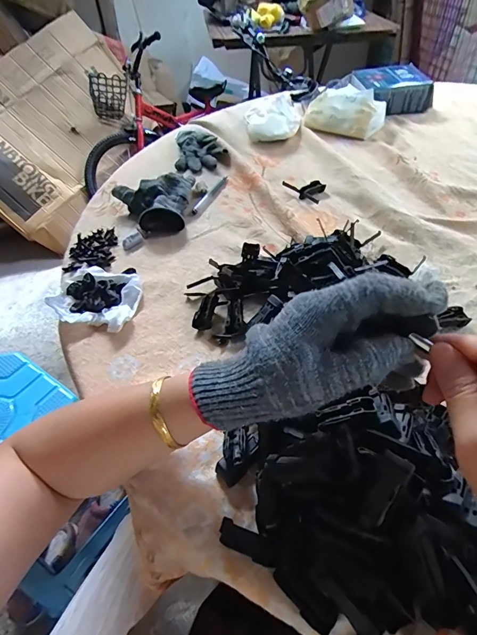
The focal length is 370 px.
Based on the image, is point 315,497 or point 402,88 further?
point 402,88

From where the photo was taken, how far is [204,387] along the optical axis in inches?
9.66

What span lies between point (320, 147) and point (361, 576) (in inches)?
27.56

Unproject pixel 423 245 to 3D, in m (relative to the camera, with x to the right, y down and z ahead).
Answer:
(0.250, -0.097, 0.504)

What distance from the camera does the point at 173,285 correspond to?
0.480 metres

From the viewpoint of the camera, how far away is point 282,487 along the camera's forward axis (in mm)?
270

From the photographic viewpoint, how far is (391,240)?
0.513m

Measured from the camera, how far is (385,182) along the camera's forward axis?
0.647 metres

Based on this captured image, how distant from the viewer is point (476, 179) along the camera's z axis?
62.5 cm

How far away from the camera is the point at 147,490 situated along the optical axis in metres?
0.312

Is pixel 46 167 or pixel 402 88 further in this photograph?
pixel 46 167

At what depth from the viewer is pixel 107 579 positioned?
50.6 centimetres

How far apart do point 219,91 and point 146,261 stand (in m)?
2.117

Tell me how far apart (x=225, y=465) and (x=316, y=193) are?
0.468 m

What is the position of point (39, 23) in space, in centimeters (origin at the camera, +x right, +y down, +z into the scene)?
(-114.5, -169.0, 214.2)

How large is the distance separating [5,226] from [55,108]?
0.749m

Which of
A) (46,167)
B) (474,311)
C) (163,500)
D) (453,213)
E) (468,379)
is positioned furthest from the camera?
(46,167)

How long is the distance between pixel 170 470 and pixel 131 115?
88.64 inches

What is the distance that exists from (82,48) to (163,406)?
2.560 metres

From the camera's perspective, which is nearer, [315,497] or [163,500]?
[315,497]

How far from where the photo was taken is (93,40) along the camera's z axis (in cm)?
214.0

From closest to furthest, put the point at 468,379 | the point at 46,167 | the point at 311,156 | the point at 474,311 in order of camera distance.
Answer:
1. the point at 468,379
2. the point at 474,311
3. the point at 311,156
4. the point at 46,167

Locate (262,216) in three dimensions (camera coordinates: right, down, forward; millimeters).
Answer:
(38, -159, 584)
